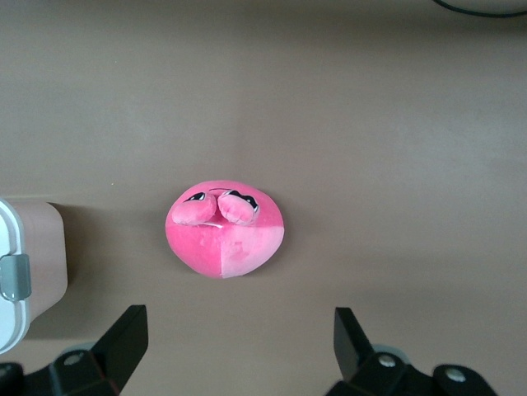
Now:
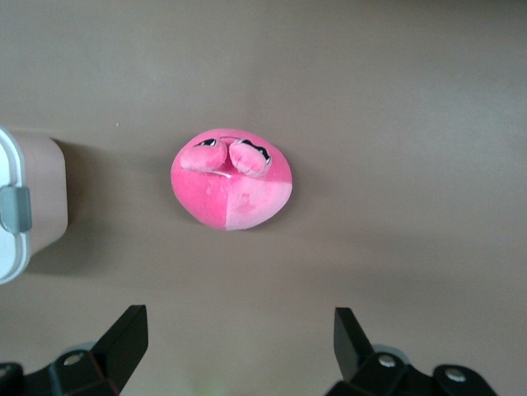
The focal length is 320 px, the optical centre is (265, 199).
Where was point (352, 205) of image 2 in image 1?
[346, 241]
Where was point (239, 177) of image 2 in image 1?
[230, 227]
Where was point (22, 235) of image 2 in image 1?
[22, 302]
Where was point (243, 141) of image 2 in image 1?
[230, 192]
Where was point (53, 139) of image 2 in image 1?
[52, 204]
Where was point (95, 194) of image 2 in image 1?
[94, 253]
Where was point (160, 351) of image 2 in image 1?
out of view
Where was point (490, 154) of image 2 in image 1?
[472, 179]
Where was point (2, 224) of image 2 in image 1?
[1, 293]
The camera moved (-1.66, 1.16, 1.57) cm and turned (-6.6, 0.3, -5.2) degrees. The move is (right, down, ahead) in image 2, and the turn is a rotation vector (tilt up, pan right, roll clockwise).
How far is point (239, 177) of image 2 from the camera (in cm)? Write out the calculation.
In image 1: (230, 227)
Lens distortion: small
Without the rotation = (230, 227) rotated by (6.6, -0.3, 5.2) degrees = (228, 187)
Shift in x = 228 - 239 = -11 px
Pixels from centre = 228 - 265 = -37 px
Depth = (focal length * move right - pixels from centre * move ahead) / shift = (320 * (-1.66) - (-37) * 1.57) / (-11) = (-531.2 - (-58.09)) / (-11) = -473.11 / (-11) = 43.0 cm
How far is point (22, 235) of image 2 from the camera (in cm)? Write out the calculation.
In image 1: (22, 302)
Lens distortion: small
Without the rotation = (22, 302) rotated by (6.6, -0.3, 5.2) degrees = (19, 241)
Shift in y = 241 - 235 = 6 px, too small to triangulate
Depth by eye: about 44.3 cm
